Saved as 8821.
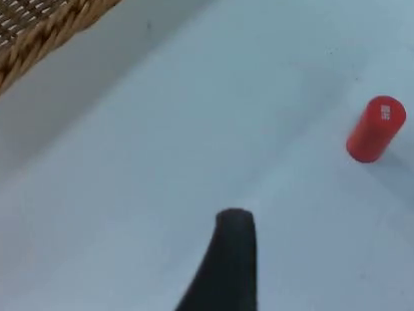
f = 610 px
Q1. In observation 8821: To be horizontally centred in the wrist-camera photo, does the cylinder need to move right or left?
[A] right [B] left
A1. B

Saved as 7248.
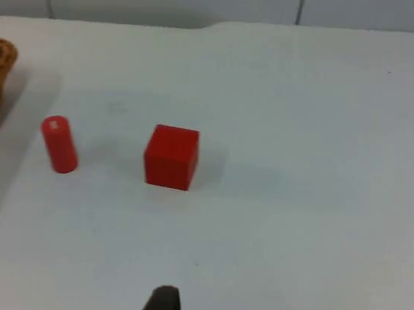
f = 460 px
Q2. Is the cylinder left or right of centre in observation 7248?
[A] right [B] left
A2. B

